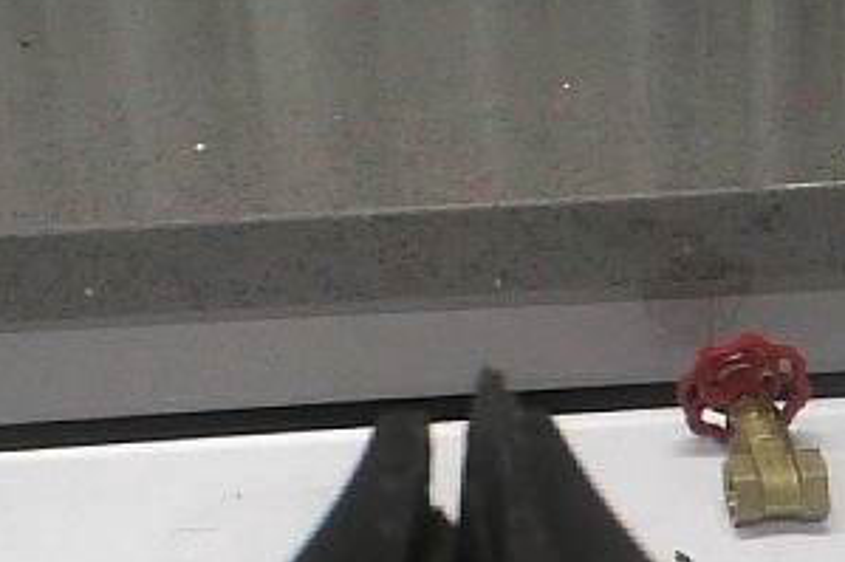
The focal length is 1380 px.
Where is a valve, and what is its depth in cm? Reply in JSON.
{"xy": [741, 391], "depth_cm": 53.6}
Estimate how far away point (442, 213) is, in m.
0.565
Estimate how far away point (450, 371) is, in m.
0.591
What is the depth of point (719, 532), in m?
0.495
